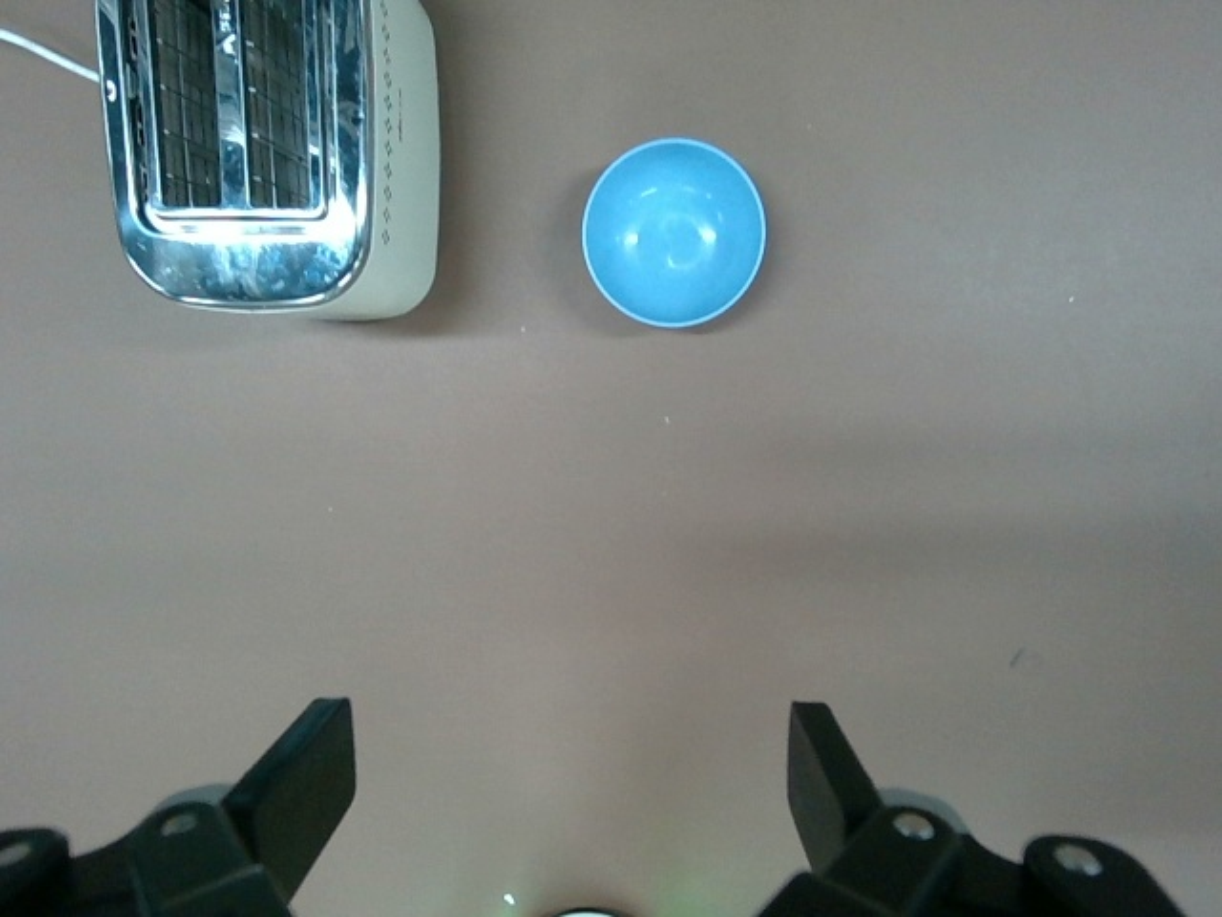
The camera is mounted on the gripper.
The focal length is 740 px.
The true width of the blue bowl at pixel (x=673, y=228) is 0.137 metres.
